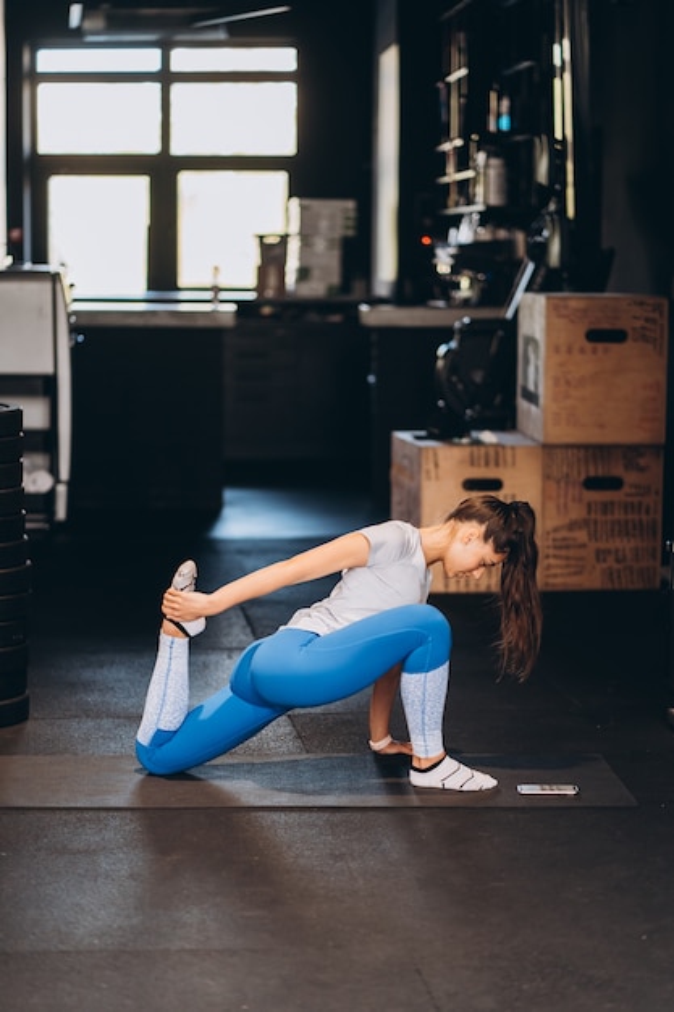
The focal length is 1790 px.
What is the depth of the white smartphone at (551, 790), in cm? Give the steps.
Edge pixels: (515, 789), (579, 790)
True size across the line of sight ~ 14.9 cm
Apparent size = sqrt((579 - 515)**2 + (790 - 789)**2) = 64 px
Depth = focal length * true size / apparent size = 1790 * 14.9 / 64 = 416.7 cm
